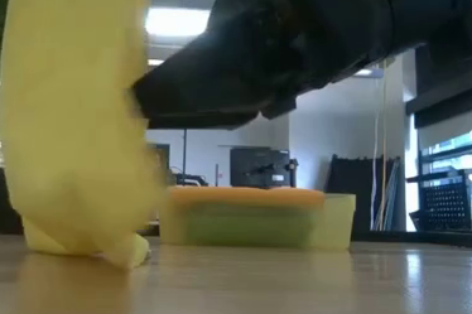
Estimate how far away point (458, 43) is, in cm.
24.5
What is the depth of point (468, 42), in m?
0.238
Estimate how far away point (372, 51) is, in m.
0.223
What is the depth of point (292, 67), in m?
0.190
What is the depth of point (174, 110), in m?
0.210
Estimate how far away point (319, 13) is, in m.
0.151
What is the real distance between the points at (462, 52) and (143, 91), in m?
0.193
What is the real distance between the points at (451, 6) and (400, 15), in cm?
3.2
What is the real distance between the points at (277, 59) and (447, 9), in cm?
11.7
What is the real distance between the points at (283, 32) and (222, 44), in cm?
3.4
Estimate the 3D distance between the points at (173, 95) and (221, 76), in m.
0.026
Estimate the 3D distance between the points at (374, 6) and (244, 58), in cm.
8.5
